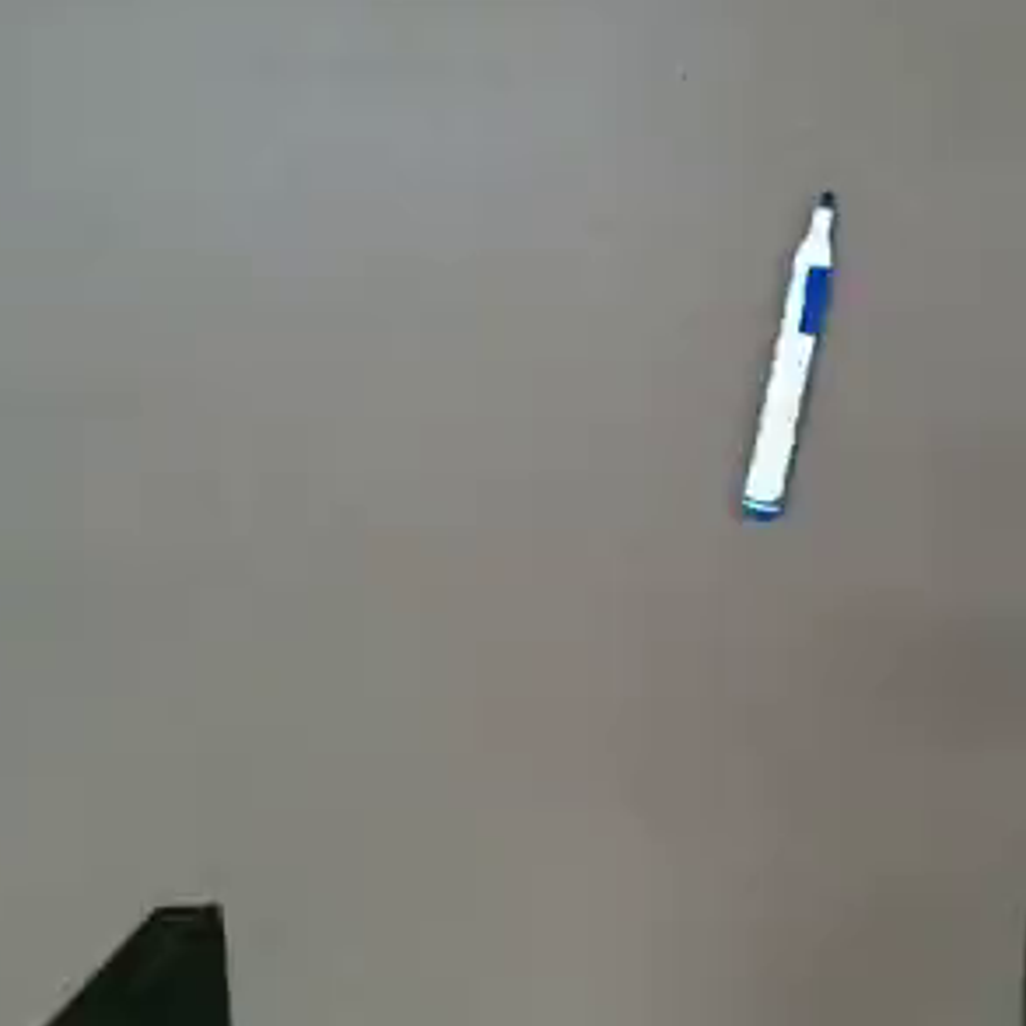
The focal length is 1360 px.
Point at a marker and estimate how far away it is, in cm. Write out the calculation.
Pixel: (814, 260)
Edge pixels: (758, 520), (829, 195)
Apparent size = √((829 - 758)² + (520 - 195)²) = 333 px
Real size ≈ 13.7 cm
Depth = focal length · real size / apparent size = 1360 · 13.7 / 333 = 56.0 cm
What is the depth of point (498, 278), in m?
0.571
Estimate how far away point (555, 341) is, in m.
0.574
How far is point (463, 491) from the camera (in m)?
0.586
